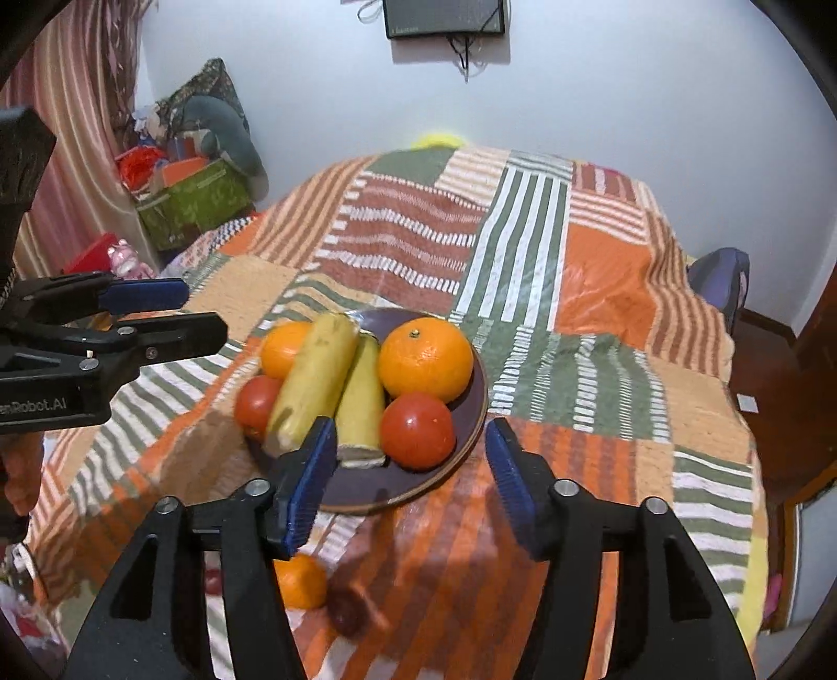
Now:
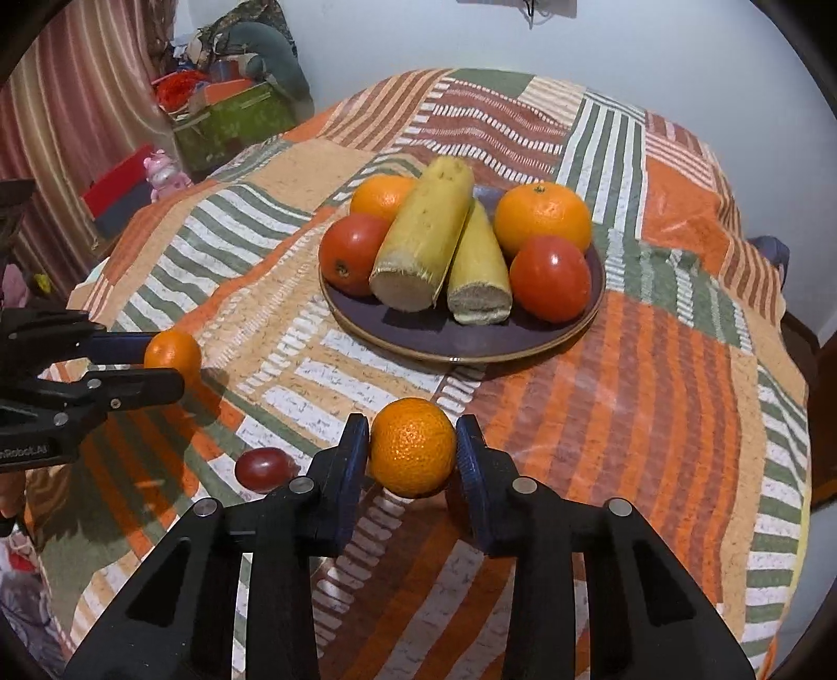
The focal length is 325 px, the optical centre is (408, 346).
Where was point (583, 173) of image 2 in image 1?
[494, 266]
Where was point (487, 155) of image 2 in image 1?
[397, 263]
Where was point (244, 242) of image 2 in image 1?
[189, 376]
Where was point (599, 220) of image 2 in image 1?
[509, 318]
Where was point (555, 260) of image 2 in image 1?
[413, 421]
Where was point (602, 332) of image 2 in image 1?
[477, 464]
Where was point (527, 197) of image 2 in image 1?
[403, 343]
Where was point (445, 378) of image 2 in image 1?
[335, 516]
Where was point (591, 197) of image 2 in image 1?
[502, 293]
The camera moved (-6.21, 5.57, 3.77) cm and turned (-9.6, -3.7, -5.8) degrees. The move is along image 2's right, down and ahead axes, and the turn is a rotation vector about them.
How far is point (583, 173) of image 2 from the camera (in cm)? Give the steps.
Match in image 1: (494, 266)
Lens distortion: too large to triangulate
Estimated depth: about 28.0 cm
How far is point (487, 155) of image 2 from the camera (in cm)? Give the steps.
Match in image 1: (397, 263)
Lens distortion: too large to triangulate
Estimated depth: about 29.7 cm
